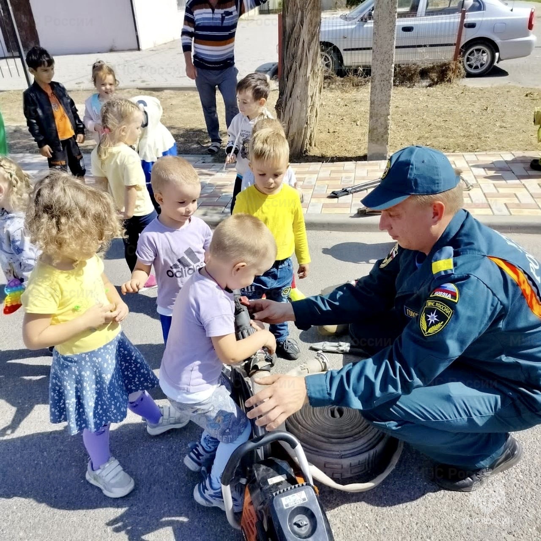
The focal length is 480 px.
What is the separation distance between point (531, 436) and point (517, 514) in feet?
1.70

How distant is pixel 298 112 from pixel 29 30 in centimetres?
1598

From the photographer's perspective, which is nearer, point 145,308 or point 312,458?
point 312,458

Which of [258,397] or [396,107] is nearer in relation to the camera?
[258,397]

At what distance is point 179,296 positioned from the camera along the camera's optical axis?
6.64 ft

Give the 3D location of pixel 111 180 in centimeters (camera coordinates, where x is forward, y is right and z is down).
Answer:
(356, -117, -66)

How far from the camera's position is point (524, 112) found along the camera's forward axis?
836 centimetres

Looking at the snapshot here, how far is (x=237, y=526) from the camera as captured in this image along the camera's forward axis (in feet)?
6.64

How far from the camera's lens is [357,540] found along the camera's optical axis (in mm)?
2152

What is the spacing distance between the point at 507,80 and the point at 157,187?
34.8ft

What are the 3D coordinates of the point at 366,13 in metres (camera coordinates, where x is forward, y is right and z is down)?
(10.75, 2.12, -5.69)

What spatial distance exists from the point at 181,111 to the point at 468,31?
21.1ft

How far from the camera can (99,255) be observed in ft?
7.82

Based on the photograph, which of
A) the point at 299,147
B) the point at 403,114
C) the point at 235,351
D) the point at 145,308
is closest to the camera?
the point at 235,351

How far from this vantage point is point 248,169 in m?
4.06

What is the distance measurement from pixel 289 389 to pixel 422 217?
911mm

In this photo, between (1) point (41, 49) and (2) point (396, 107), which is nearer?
(1) point (41, 49)

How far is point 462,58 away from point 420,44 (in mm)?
1037

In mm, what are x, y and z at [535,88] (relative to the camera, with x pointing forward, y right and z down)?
(9766, 5332, -3656)

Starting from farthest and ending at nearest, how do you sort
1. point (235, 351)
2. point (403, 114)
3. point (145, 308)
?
point (403, 114) > point (145, 308) > point (235, 351)

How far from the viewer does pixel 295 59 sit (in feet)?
21.1

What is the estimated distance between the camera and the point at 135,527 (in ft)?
7.36

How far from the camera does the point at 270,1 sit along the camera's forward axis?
2955 centimetres
